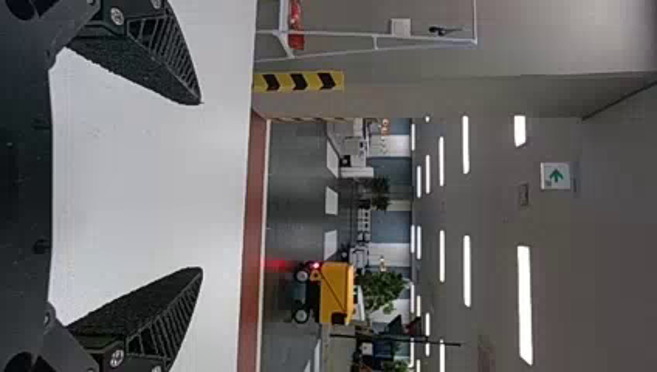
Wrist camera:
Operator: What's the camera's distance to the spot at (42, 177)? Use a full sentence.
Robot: Relative to the camera, the spot at (42, 177) sits at a depth of 10.6 cm.
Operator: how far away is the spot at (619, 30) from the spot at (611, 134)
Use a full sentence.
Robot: As the crow flies, the spot at (611, 134) to the spot at (619, 30) is 76.4 cm.
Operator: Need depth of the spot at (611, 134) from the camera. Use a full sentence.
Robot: The camera sees the spot at (611, 134) at a depth of 240.9 cm.
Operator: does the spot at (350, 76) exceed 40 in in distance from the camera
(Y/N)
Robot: Y
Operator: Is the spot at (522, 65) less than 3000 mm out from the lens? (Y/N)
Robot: Y
